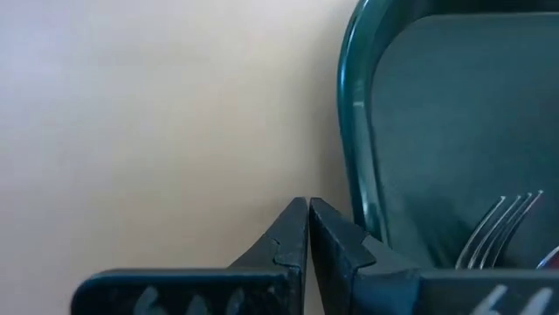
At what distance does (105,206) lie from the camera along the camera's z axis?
0.353 feet

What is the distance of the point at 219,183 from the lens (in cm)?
11.7

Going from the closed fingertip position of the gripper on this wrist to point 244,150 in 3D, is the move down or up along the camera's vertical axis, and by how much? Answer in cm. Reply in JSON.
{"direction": "up", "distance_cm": 2.3}

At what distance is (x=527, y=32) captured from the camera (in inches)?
5.78

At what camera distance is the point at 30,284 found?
0.334 ft

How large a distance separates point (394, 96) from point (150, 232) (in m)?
0.121

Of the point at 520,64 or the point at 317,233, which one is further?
the point at 520,64

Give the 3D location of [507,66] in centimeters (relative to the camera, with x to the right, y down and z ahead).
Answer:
(11.6, -4.7, 14.3)

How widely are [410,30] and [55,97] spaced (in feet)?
0.507

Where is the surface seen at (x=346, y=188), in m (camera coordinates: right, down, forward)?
(0.029, 0.013, 0.130)

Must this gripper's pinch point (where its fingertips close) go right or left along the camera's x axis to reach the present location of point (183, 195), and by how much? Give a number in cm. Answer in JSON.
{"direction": "left", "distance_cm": 5.0}

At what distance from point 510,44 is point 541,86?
0.028 metres

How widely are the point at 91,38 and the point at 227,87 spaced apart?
0.054m

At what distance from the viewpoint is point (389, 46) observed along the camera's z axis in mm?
132

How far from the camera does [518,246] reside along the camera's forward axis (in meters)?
0.138

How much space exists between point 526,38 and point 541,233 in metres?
0.101

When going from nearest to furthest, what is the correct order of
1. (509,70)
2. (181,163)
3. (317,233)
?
(317,233) → (181,163) → (509,70)

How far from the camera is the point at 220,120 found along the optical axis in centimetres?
11.8

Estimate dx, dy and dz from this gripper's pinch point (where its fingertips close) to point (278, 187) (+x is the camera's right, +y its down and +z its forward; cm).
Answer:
(-1.2, -0.7, 1.3)

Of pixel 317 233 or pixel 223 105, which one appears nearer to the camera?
pixel 317 233

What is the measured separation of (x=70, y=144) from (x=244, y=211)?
0.232ft

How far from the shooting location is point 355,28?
114 millimetres

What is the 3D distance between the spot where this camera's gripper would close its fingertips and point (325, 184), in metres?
0.021

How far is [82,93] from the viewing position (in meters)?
0.107

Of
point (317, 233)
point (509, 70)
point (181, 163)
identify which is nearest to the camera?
point (317, 233)

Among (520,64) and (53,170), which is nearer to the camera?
(53,170)

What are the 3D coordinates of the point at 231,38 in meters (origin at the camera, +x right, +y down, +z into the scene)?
(-0.021, -0.051, 0.119)
